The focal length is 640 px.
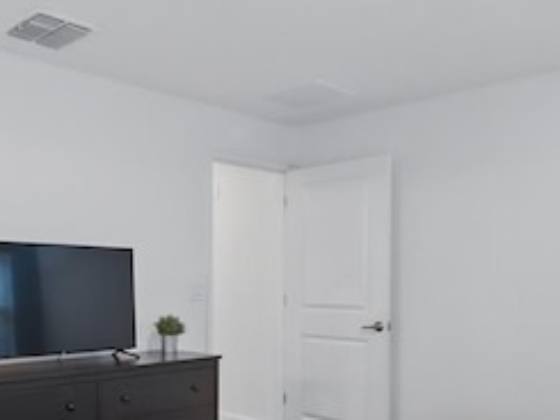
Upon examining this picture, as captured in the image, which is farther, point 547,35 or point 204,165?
point 204,165

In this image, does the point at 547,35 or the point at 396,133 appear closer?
the point at 547,35

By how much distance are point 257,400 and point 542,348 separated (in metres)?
2.23

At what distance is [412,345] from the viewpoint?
14.8ft

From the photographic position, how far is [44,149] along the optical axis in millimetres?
3450

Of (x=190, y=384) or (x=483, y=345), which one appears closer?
(x=190, y=384)

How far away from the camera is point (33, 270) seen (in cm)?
304

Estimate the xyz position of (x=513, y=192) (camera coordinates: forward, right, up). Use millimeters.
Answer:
(4269, 1345, 60)

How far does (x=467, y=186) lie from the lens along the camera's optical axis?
14.6 ft

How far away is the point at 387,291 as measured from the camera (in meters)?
4.51

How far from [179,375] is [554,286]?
2237mm

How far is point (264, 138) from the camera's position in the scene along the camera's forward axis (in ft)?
16.4

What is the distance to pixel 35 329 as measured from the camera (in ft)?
9.81

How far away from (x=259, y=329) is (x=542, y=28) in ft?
9.69

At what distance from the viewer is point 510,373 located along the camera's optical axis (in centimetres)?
412

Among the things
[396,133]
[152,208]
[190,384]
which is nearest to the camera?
[190,384]

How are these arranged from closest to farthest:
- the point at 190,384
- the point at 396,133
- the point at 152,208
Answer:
the point at 190,384, the point at 152,208, the point at 396,133

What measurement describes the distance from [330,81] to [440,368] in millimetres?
1977

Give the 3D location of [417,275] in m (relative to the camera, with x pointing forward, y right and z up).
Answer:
(4.56, 0.88, -0.47)

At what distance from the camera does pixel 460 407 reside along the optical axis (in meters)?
4.25

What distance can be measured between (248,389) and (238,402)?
17cm

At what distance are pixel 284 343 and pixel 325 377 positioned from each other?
17.4 inches

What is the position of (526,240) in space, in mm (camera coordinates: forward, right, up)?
(4182, 1410, -225)
